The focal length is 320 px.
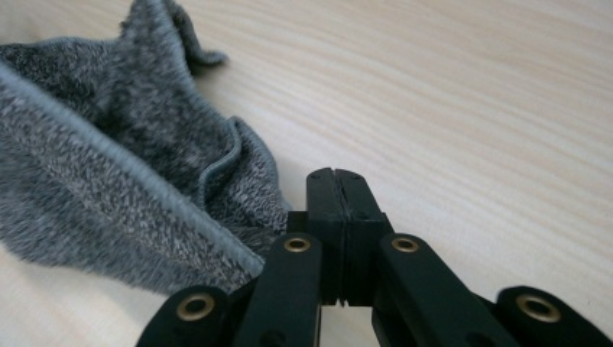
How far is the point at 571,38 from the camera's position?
0.227 meters

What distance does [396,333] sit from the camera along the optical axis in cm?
6.6

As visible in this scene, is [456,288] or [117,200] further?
[117,200]

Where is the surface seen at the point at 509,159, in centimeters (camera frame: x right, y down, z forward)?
(12.1, -0.8, 18.5)

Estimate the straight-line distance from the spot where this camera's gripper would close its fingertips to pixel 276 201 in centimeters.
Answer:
5.9

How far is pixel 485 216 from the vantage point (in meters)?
0.170

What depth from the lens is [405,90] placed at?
0.211m

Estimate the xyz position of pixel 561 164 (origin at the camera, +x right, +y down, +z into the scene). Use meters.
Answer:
(0.149, -0.005, 0.182)

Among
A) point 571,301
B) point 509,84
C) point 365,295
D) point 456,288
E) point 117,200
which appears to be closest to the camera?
point 456,288

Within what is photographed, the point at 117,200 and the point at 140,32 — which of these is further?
the point at 140,32

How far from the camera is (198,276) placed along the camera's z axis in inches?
5.56

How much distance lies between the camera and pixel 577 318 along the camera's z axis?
0.054 metres

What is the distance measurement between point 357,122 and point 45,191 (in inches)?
7.29

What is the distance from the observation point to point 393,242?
7.4cm

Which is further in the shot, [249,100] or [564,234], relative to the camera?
[249,100]

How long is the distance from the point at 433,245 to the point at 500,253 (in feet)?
0.113

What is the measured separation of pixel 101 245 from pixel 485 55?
0.271 metres

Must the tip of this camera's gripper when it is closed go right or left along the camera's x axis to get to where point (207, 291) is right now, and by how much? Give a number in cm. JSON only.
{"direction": "left", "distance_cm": 2.8}

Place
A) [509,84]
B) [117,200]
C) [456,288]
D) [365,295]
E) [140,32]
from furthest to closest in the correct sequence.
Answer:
[509,84], [140,32], [117,200], [365,295], [456,288]

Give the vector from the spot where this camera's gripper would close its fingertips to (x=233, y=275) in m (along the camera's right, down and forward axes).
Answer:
(-0.033, 0.028, -0.006)

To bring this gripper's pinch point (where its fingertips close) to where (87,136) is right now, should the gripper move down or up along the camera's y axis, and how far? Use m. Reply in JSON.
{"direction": "up", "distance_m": 0.020}

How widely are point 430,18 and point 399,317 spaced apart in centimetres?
24.4

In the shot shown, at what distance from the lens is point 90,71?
0.663 feet

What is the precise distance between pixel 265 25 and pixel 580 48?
0.230 meters

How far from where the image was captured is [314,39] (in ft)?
0.777

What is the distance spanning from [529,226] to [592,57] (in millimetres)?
145

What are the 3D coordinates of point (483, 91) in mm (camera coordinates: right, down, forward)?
(118, -54, 208)
